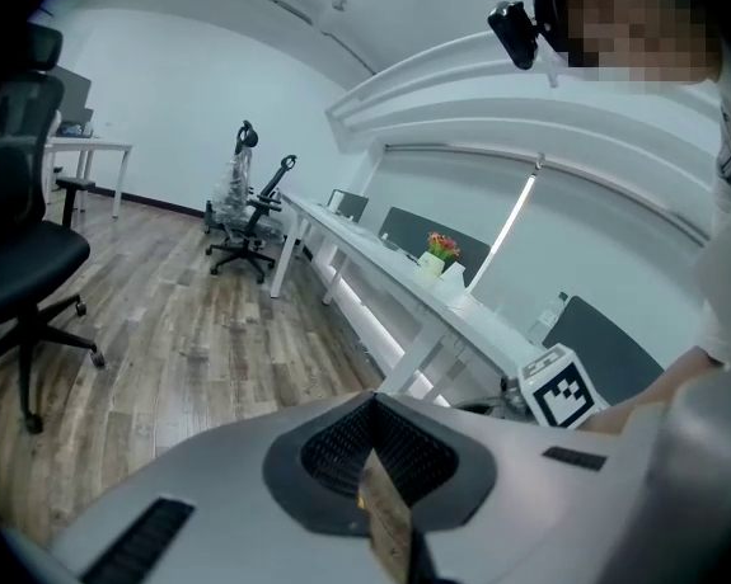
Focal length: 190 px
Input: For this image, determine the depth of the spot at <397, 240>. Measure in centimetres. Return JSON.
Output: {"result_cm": 124.1}
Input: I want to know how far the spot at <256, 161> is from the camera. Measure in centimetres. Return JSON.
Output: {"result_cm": 209.0}
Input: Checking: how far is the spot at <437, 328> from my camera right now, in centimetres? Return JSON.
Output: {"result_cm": 38.1}
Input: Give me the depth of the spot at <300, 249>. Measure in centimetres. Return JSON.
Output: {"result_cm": 253.7}
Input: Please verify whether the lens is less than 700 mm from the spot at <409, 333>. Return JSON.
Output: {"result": false}
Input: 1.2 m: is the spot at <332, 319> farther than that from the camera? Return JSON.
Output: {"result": true}
